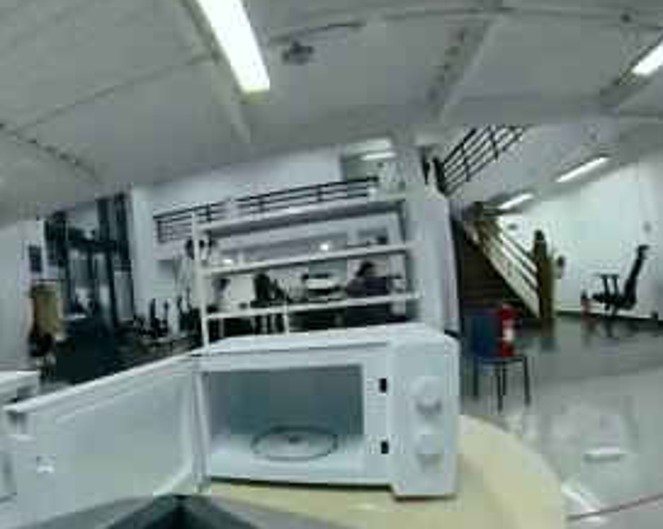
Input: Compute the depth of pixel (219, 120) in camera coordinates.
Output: Roughly 351.2 cm from the viewpoint.
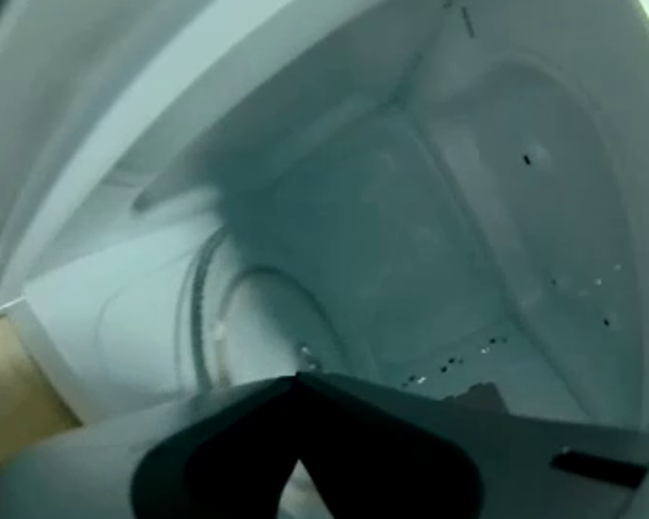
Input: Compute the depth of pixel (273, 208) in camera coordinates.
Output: Roughly 28.1 cm from the viewpoint.
